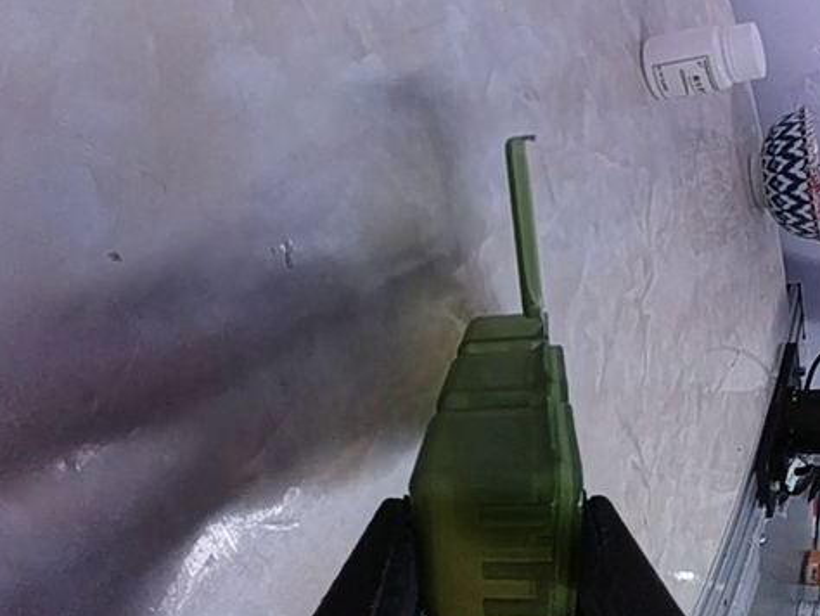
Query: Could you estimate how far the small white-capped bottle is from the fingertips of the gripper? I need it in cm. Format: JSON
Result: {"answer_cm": 24.6}
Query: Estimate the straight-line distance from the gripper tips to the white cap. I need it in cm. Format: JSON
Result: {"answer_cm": 24.9}
